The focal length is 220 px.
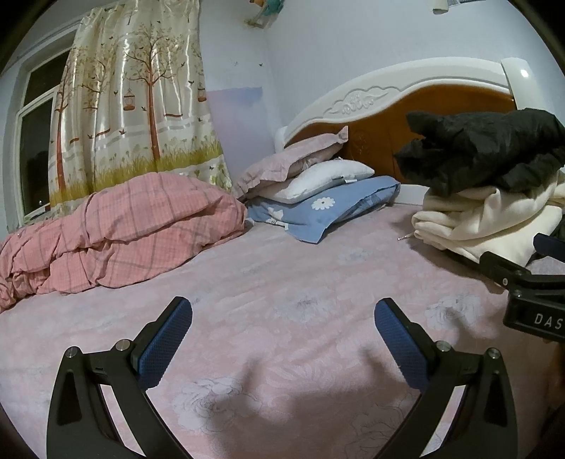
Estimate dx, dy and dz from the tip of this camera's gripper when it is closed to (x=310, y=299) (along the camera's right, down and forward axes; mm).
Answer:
(39, 52, 155)

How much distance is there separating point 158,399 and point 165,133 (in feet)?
4.166

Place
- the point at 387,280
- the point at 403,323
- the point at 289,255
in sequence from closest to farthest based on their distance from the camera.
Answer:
1. the point at 403,323
2. the point at 387,280
3. the point at 289,255

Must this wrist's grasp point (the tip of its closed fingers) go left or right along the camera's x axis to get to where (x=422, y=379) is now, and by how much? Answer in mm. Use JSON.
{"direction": "right", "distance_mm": 51}

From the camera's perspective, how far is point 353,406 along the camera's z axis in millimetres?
119

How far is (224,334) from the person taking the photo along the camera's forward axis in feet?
0.782

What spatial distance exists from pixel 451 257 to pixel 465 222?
0.366 feet

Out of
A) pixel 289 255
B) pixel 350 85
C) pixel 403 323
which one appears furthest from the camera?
pixel 350 85

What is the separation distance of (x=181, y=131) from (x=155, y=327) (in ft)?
4.165

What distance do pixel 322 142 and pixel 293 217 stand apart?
0.371m

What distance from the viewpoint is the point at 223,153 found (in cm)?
125.6

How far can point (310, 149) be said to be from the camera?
730 millimetres

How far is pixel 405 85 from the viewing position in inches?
20.54

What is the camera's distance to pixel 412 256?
1.064 feet

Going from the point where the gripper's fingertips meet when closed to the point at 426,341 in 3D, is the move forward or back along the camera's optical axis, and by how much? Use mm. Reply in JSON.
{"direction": "back", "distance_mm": 67}

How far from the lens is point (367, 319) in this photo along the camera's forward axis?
219mm

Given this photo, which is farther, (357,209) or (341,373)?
(357,209)

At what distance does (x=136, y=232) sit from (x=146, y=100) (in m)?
0.993

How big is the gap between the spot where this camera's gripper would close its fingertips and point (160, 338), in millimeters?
77

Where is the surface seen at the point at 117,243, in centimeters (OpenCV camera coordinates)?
(-44.2, 2.1, 46.0)

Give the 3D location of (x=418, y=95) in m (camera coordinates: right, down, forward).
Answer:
(0.451, -0.462, 0.496)

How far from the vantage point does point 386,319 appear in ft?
0.306

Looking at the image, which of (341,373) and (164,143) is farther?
(164,143)

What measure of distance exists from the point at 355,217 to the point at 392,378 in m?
0.512

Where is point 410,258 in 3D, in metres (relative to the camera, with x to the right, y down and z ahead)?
(0.219, 0.038, 0.321)

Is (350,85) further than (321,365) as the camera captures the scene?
Yes

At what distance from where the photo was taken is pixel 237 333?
0.786 ft
